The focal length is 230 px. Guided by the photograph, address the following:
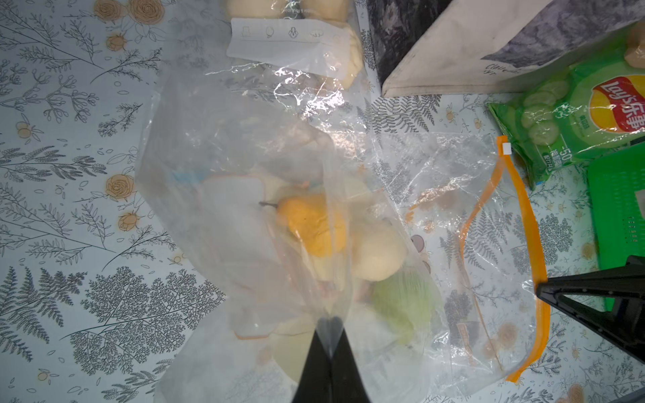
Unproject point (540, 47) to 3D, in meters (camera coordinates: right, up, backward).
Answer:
(0.248, 0.166, -0.262)

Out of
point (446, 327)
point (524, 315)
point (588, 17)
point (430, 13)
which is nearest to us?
point (588, 17)

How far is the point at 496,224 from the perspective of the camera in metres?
0.39

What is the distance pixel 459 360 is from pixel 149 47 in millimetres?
588

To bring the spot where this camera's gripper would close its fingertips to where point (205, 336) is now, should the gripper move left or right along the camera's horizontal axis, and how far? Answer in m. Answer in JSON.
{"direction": "left", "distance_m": 0.140}

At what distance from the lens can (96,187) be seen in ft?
0.85

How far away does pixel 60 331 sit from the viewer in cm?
24.0

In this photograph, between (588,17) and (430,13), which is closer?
(588,17)

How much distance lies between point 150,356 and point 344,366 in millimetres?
303

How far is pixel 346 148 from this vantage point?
323mm

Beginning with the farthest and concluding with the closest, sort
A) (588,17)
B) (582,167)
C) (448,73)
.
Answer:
(582,167), (448,73), (588,17)

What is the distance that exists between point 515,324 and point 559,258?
0.15 m

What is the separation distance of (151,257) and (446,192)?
0.42 m

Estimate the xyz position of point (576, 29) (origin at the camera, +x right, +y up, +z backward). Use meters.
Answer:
(0.264, 0.168, -0.238)

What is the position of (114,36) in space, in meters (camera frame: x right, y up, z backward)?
(-0.257, 0.186, -0.274)

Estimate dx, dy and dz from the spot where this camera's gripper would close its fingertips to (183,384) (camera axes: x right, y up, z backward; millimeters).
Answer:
(-160, -143, -158)

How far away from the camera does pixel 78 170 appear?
0.26 meters

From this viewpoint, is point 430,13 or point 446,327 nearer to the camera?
point 430,13

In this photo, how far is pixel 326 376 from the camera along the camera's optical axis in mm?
66

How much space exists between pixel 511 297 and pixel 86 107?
0.65m

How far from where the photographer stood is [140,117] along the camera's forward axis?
274mm

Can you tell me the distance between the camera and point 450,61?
29.8 centimetres

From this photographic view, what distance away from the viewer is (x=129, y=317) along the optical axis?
0.26m

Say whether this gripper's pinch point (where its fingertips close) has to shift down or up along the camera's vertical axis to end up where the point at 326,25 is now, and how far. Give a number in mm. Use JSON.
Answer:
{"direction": "up", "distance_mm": 239}

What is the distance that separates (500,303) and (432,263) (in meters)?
0.15

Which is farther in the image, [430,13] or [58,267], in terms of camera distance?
[430,13]

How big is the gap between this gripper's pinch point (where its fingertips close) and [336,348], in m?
0.02
